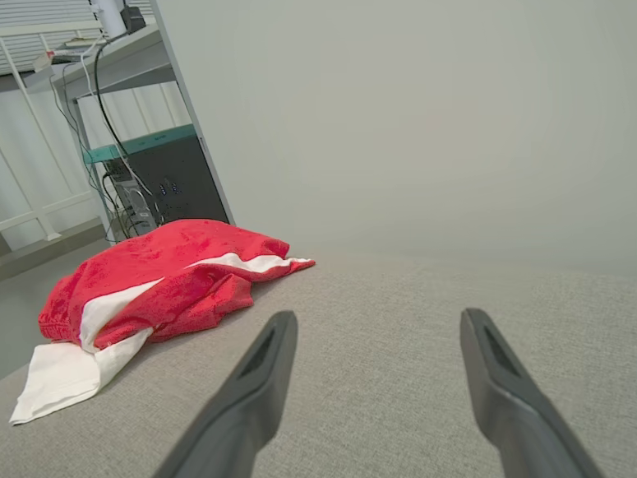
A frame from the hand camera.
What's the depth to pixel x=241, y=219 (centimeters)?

108.0

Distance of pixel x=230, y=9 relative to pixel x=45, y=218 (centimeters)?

188.6

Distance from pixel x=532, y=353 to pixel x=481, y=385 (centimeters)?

21.3

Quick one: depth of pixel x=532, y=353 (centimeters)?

25.7

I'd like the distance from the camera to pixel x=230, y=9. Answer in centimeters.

80.8

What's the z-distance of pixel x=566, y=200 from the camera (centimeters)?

56.4

